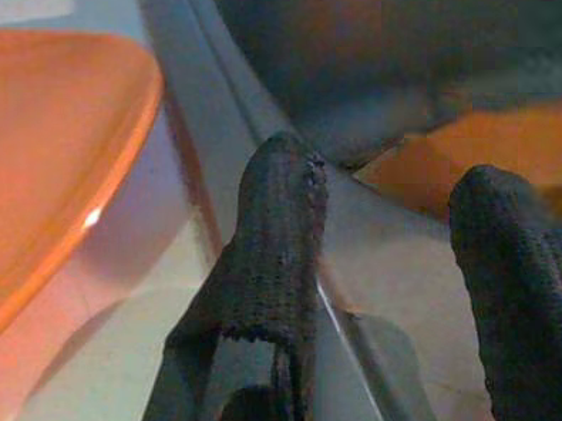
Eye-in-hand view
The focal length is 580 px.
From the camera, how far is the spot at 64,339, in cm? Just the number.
13.8
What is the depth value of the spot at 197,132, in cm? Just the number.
19.4
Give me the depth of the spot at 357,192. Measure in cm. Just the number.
14.8
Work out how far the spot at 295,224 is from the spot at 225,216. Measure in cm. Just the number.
8.0
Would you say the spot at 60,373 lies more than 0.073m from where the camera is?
Yes.
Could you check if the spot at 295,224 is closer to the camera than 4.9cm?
No.
